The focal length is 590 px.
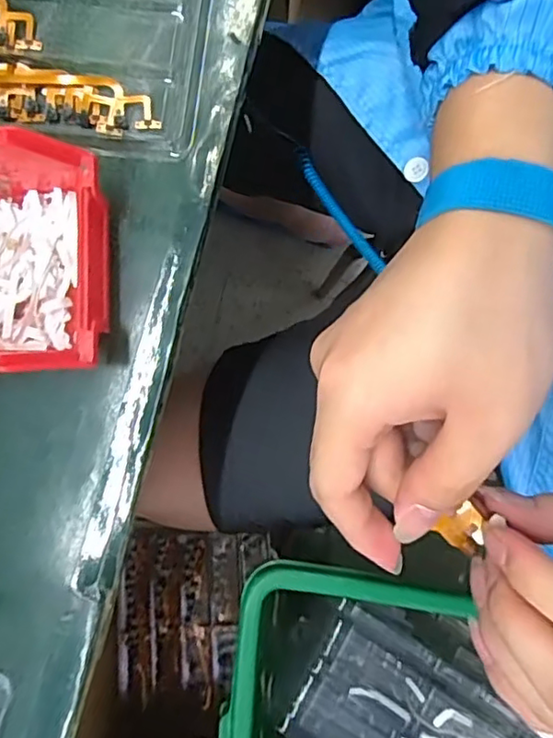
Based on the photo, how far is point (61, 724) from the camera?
316 mm

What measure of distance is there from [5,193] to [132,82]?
0.09 m

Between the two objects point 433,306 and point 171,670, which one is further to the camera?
point 171,670

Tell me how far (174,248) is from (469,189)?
0.563 ft

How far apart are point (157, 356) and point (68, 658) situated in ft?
0.48

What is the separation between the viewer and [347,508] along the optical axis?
212mm

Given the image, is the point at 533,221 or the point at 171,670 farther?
the point at 171,670

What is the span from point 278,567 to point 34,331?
256mm

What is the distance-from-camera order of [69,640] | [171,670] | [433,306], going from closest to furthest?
[433,306] < [69,640] < [171,670]

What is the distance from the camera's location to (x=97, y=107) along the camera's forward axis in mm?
310

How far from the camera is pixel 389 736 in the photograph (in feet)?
1.60

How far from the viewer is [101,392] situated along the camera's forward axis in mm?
318

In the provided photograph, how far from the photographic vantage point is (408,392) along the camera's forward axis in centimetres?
18.7

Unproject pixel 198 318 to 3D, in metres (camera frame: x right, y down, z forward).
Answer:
(-0.133, -0.107, 1.030)

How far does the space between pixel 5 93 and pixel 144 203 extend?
10.1 cm

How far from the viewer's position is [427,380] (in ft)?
0.61

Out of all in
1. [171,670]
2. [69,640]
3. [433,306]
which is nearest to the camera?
[433,306]

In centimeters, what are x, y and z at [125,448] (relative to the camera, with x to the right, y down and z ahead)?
(-7.6, 3.3, 31.6)

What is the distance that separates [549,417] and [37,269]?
32.1 cm

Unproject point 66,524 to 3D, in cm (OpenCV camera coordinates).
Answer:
(-10.4, 7.0, 31.7)

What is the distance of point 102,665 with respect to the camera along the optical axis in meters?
0.92

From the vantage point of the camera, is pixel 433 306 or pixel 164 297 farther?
pixel 164 297

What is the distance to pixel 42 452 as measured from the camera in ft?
1.05
